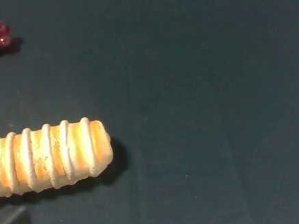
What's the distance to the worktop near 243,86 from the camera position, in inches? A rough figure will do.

In this image, the depth of the worktop near 243,86 is roughly 19in.

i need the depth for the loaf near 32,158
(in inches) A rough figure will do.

The camera sees the loaf near 32,158 at a depth of 15in.

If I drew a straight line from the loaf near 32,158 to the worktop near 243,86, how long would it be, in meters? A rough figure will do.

In the real scene, the loaf near 32,158 and the worktop near 243,86 are separated by 0.25m, point to point.

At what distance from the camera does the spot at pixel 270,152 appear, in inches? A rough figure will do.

The range from the camera to the spot at pixel 270,152 is 16in.

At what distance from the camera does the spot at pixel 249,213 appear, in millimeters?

The spot at pixel 249,213 sits 377mm from the camera.

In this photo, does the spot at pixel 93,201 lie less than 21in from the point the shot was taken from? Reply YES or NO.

YES

